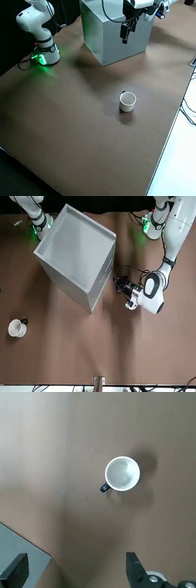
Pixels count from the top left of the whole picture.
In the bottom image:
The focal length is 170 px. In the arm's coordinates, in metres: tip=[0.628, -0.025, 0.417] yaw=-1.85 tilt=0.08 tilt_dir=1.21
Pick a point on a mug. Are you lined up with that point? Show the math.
Mug: pixel (121, 473)
Spot straight below the gripper: (95, 498)
Error right in the picture ≈ 0.086 m
Error up in the picture ≈ 0.083 m
Picture right, in the arm's axes = (cos(yaw), sin(yaw)) = (cos(-1.85), sin(-1.85)) = (-0.276, -0.961)
Picture up, in the arm's axes = (-sin(yaw), cos(yaw)) = (0.961, -0.276)
Move = error right × picture right + error up × picture up = 0.086 × (-0.276, -0.961) + 0.083 × (0.961, -0.276) = (0.056, -0.106) m
Goal = tip + move = (0.628, -0.025) + (0.056, -0.106) = (0.684, -0.131) m
Distance to move = √(0.056² + (-0.106)²) = 0.120 m
Lined up (within 0.02 m)? 0.120 ≥ 0.02, so no
